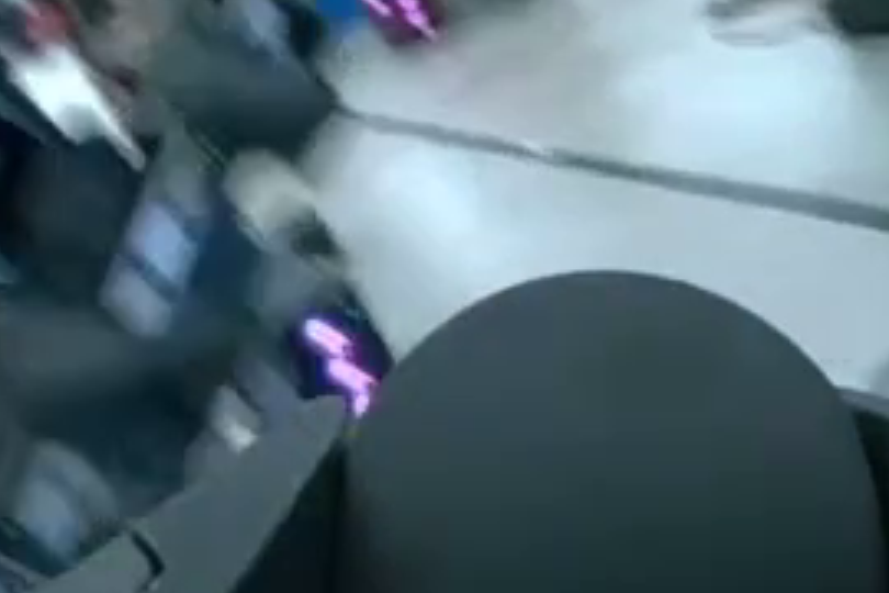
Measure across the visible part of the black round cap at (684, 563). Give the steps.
Physical size ≈ 4.4 cm
Endpoints: (337, 563), (884, 563)
Size in the image = 884 - 337 = 547 px
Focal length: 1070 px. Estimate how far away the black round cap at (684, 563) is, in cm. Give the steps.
Distance = focal length · physical size / size in the image = 1070 · 4.4 / 547 = 8.6 cm
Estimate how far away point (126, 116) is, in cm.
32.6
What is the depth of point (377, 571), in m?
0.086
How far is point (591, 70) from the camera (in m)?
4.768
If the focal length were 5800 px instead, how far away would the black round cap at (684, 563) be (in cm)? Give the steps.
Distance = focal length · physical size / size in the image = 5800 · 4.4 / 547 = 46.7 cm
